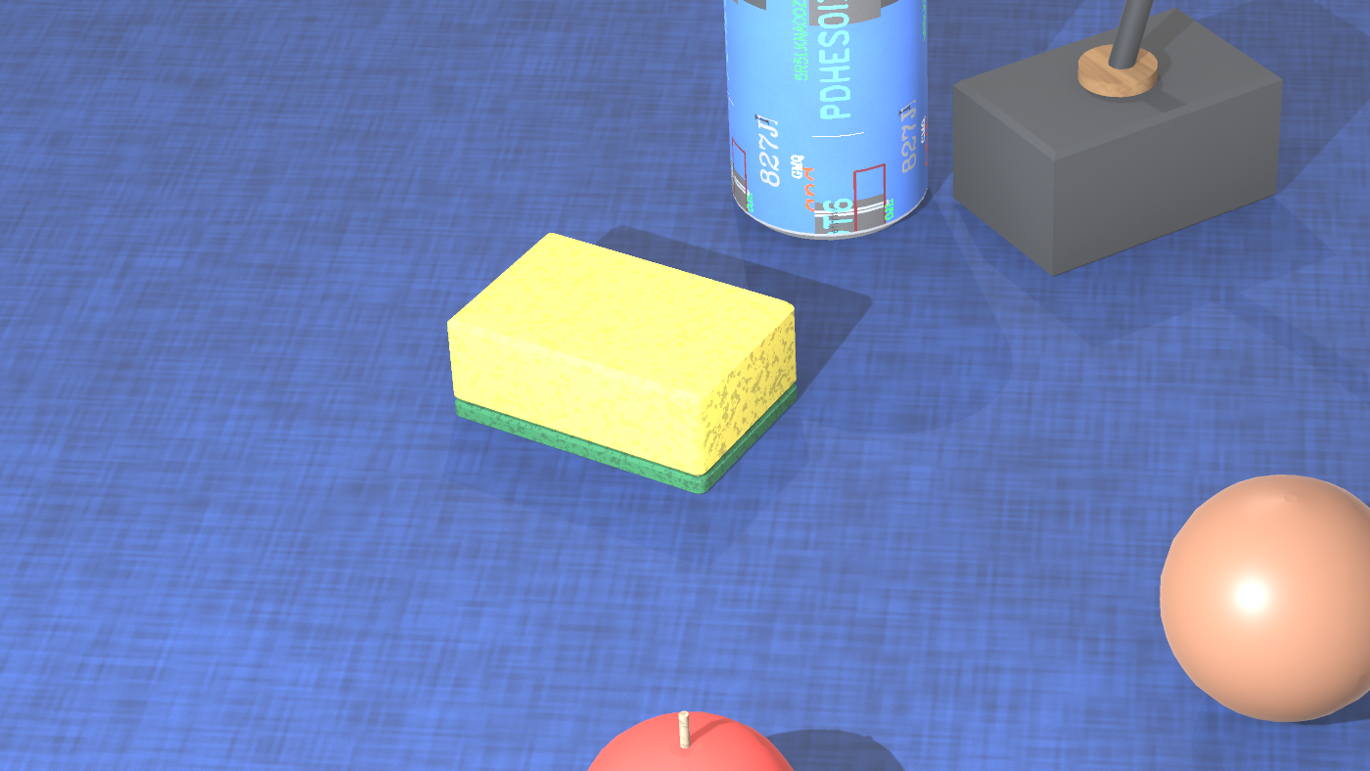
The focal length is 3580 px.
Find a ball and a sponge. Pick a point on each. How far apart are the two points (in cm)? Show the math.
Ball: at (1273, 598), depth ≈ 93.4 cm
Sponge: at (624, 361), depth ≈ 106.7 cm
Difference across the image ≈ 18.3 cm
Depth difference = 106.7 - 93.4 = 13.3 cm
Total distance = sqrt(difference across the image^2 + depth difference^2) = sqrt(18.3^2 + 13.3^2) = 22.6 cm
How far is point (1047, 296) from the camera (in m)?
1.15
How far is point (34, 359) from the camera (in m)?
1.15
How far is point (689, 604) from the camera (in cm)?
102.9
